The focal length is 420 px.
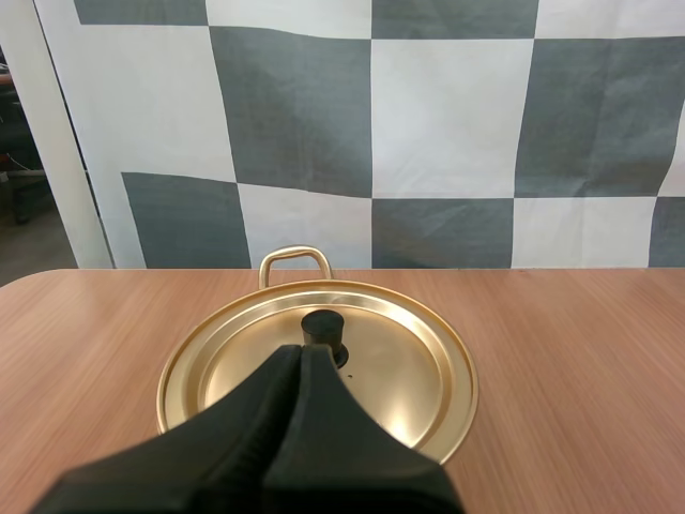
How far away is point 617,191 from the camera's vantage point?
0.447 metres

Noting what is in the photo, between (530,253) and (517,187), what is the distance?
7.5cm

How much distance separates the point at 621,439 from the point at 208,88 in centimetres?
46.3

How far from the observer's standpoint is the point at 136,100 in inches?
17.78

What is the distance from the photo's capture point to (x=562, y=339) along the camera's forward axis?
1.170ft

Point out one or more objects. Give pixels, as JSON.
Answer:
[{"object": "loop handle", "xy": [293, 253]}, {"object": "black knob", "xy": [322, 327]}]

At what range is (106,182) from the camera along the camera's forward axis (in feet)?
1.691

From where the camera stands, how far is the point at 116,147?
488 mm

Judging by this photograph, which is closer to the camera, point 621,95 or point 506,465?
point 506,465

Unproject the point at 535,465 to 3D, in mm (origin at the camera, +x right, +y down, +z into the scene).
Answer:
(113, 128, 252)

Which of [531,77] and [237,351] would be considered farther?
[531,77]

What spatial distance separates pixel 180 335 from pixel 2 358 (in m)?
0.141

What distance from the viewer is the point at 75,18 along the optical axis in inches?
16.75

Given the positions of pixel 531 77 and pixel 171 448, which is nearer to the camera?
pixel 171 448

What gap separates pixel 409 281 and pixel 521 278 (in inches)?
4.76

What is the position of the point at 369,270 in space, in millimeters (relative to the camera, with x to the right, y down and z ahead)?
(22, 16, 461)

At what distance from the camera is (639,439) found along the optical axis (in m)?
0.267

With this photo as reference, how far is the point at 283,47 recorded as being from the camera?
40.3 cm
